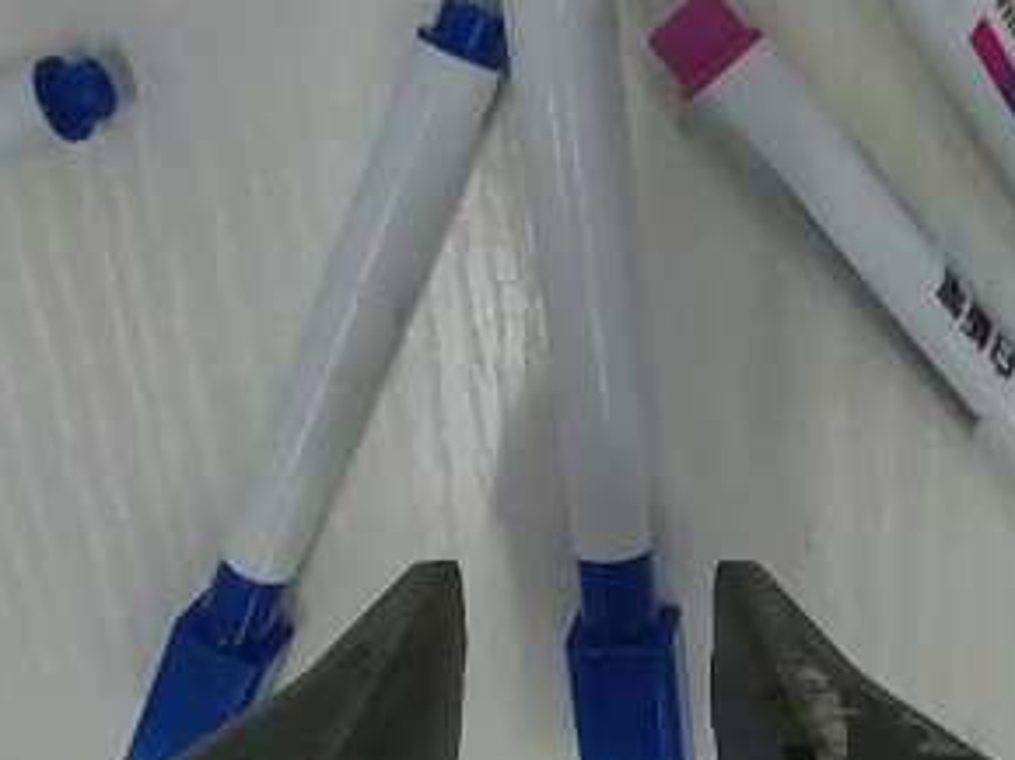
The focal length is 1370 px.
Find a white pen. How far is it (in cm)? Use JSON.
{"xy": [218, 663], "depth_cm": 16.5}
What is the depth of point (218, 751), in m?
0.093
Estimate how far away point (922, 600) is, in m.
0.160
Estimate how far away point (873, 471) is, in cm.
15.6
